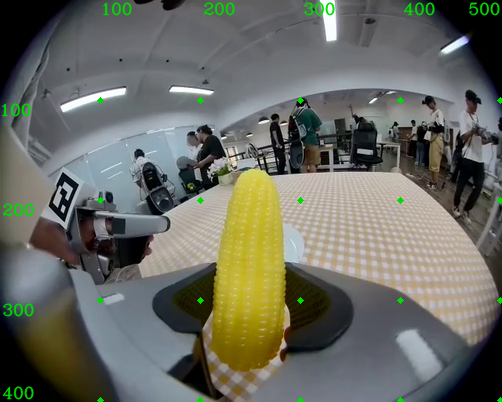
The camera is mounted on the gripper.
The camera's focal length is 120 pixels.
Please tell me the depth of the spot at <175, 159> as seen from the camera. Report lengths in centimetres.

293 cm

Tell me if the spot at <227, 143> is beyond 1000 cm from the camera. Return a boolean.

False

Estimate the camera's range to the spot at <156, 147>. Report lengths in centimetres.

247 cm

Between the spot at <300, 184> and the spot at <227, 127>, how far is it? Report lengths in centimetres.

446 cm

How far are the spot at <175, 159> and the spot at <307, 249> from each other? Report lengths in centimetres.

376 cm

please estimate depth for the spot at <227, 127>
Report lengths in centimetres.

388 cm

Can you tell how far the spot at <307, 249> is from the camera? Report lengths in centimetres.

20 cm

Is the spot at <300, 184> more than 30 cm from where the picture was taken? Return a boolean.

True

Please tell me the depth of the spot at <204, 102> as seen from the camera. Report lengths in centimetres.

335 cm

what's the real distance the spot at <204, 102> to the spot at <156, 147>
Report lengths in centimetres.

245 cm

